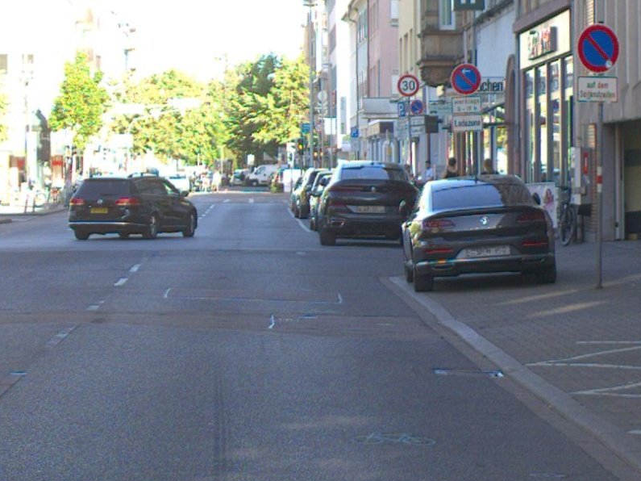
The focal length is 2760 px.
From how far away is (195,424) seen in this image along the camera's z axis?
1669cm

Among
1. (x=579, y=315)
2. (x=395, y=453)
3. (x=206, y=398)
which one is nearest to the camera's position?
(x=395, y=453)

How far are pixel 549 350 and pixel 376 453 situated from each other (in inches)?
350

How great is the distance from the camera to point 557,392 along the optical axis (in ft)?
66.2

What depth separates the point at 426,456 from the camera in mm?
15217

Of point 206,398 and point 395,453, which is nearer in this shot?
point 395,453

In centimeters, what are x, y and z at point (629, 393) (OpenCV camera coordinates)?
(216, 106, 1934)

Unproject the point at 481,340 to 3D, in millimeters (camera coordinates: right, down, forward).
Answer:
(1535, 941, 26365)

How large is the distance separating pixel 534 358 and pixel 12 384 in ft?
17.9

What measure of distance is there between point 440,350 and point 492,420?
696cm

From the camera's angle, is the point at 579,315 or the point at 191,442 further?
the point at 579,315

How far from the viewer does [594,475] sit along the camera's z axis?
1449 cm

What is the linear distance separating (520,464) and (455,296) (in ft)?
61.3

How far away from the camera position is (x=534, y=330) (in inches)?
1048

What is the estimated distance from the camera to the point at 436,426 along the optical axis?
669 inches

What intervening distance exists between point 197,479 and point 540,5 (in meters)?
48.7

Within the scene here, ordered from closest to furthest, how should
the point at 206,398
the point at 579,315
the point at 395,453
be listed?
the point at 395,453 → the point at 206,398 → the point at 579,315

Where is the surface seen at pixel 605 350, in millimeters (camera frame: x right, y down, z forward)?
(2414, 929, 23502)

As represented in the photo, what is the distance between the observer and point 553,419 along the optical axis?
1783 centimetres

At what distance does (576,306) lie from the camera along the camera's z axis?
3001 cm

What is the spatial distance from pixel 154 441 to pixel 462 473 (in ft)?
6.44

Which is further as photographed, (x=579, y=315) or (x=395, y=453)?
(x=579, y=315)

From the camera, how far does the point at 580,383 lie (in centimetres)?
2031
